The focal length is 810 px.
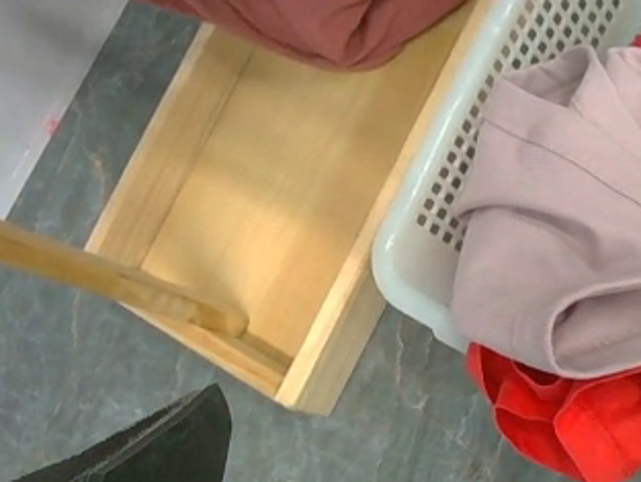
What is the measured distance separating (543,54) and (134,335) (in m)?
0.40

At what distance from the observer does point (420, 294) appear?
451mm

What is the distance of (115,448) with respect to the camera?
11.6 centimetres

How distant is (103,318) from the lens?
71.1 centimetres

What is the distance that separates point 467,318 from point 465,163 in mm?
128

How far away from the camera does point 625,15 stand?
21.13 inches

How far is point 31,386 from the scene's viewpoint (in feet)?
2.39

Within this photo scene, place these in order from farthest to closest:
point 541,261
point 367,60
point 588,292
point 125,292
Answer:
point 367,60 > point 125,292 > point 541,261 > point 588,292

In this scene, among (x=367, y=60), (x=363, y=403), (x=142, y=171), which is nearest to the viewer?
(x=363, y=403)

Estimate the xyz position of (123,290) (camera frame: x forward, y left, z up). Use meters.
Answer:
(0.521, 0.119, -0.031)

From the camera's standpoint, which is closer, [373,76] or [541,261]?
[541,261]

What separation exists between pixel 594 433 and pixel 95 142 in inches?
22.18

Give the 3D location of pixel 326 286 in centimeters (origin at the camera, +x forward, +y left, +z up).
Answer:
(60.1, -0.6, -3.4)

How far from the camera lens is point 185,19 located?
765mm

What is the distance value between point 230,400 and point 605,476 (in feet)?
1.10

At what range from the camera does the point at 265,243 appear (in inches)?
25.21

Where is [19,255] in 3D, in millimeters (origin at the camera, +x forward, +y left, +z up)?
(460, 158, -9)

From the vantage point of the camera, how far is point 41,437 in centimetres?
70.8

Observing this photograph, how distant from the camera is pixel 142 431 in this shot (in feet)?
0.40

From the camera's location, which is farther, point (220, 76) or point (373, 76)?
point (220, 76)

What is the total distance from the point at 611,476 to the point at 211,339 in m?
0.31

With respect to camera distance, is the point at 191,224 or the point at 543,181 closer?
the point at 543,181

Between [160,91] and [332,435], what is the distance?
0.36 m
